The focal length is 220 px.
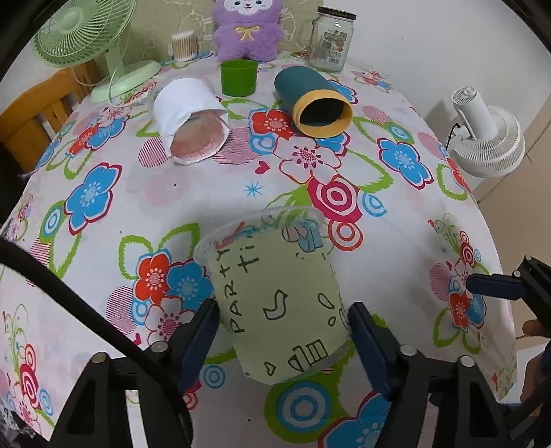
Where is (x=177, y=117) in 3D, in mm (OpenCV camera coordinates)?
(-80, -89, 157)

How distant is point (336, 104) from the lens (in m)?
0.232

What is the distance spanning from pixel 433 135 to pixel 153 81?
1.692ft

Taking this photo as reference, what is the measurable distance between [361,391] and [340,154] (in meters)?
0.222

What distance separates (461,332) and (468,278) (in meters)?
0.061

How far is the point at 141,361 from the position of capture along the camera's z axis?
46 mm

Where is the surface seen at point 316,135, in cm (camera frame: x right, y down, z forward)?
(4.5, -10.1, 23.6)

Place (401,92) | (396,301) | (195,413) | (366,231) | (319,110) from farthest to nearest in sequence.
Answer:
(401,92) → (319,110) → (366,231) → (396,301) → (195,413)

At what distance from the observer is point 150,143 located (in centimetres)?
22.1

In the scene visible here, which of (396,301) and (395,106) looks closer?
(396,301)

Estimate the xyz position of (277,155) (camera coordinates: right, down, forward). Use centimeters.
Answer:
(0.2, -6.8, 21.7)

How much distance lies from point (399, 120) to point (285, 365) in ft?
1.205

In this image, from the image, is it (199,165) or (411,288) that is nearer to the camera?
(411,288)

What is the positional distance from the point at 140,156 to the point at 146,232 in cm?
10.4

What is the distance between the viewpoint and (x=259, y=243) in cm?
9.0

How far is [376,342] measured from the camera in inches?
2.90

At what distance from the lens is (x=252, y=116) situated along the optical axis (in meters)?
0.252

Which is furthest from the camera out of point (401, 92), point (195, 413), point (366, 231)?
point (401, 92)

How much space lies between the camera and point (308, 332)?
7.9cm

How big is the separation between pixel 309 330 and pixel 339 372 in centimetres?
7.9

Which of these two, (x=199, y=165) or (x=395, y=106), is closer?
(x=199, y=165)

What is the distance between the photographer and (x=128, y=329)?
12.5 cm

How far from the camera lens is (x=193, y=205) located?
0.181m
